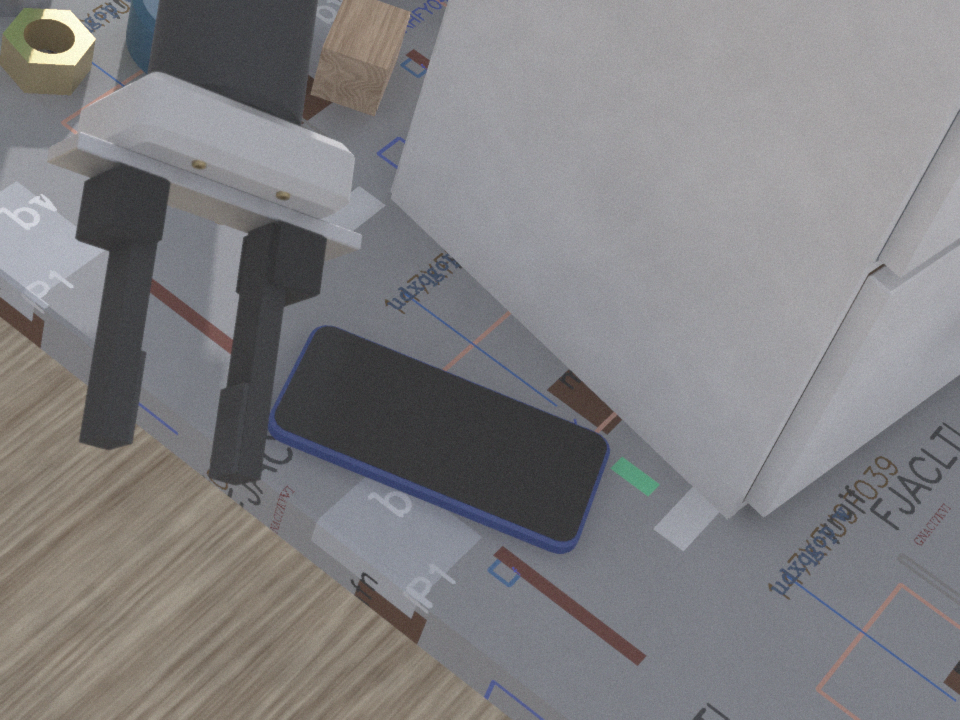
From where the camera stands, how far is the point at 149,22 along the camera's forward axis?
109.5 centimetres

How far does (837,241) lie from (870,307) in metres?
0.034

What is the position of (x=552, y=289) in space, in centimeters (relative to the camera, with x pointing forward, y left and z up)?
(104.5, -3.4, 3.3)

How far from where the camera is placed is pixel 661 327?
1001 mm

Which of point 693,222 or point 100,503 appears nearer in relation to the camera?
point 693,222

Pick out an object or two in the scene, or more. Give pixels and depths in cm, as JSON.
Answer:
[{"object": "phone", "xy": [440, 438], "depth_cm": 100.5}]

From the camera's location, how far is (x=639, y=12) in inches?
36.51

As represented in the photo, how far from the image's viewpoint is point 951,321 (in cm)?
101.7

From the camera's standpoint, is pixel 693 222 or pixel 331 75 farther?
pixel 331 75

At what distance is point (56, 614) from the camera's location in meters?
1.686

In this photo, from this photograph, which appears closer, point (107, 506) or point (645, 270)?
point (645, 270)

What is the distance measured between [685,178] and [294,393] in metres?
0.198

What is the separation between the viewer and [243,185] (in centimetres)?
76.8

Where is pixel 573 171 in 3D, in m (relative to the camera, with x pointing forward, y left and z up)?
(0.999, -0.041, 0.083)

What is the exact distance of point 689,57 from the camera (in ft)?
3.011

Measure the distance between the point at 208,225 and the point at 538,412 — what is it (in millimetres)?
181

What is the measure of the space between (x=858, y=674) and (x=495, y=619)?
0.164 m

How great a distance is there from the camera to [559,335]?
105.6 cm
